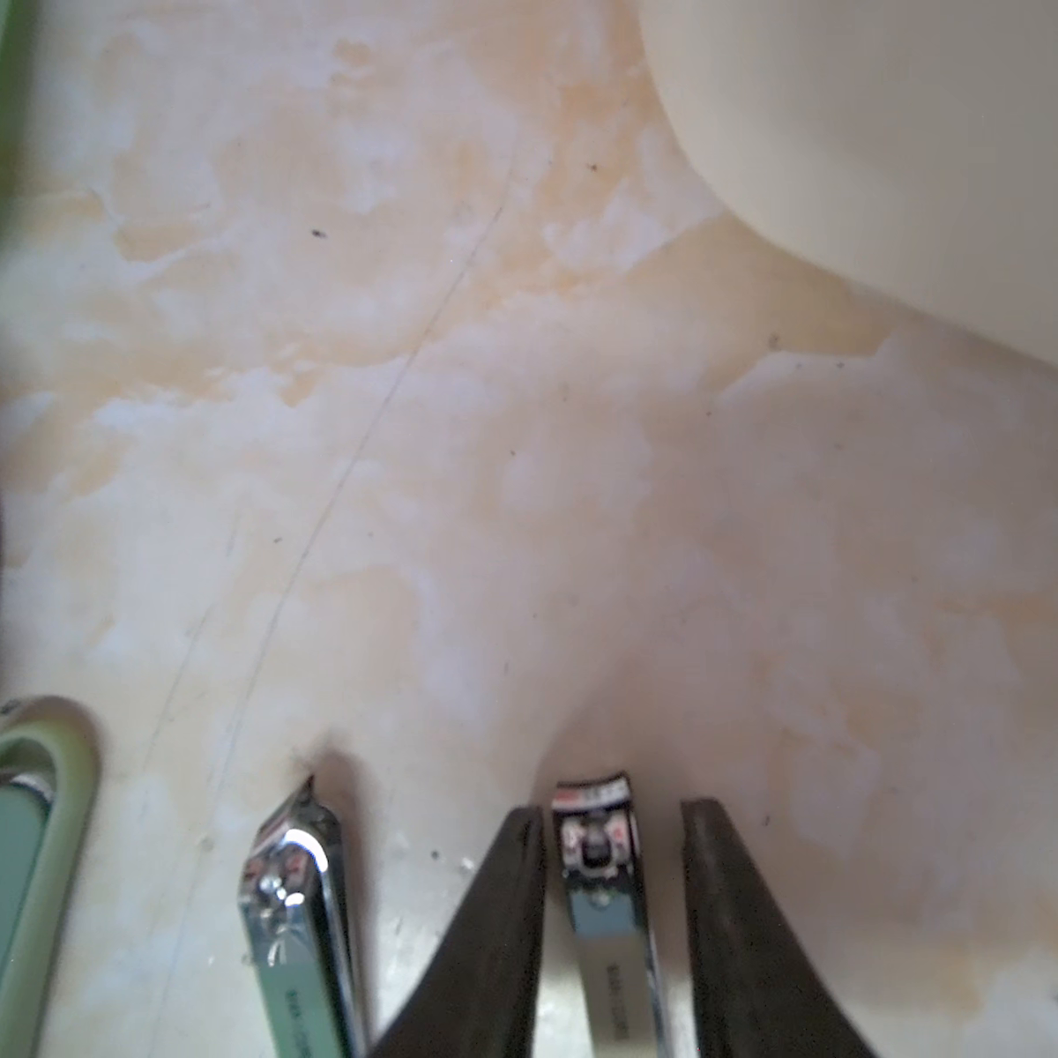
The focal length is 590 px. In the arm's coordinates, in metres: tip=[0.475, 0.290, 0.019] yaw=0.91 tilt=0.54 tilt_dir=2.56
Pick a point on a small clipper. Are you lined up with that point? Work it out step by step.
Small clipper: at (293, 890)
Where the gripper would land: (603, 862)
Gap right in the image ~ -0.050 m
Gap up in the image ~ -0.004 m
Image right, in the arm's axes = (cos(yaw), sin(yaw)) = (cos(0.91), sin(0.91)) = (0.614, 0.790)
Image up, in the arm's axes = (-sin(yaw), cos(yaw)) = (-0.790, 0.614)
Move = gap right * image right + gap up * image up = -0.050 * (0.614, 0.790) + (-0.004) * (-0.790, 0.614) = (-0.028, -0.042) m
Target = tip + move = (0.475, 0.290) + (-0.028, -0.042) = (0.447, 0.248) m
Distance to move = sqrt((-0.028)**2 + (-0.042)**2) = 0.050 m
Lined up (within 0.02 m)? 0.050 >= 0.02, so no
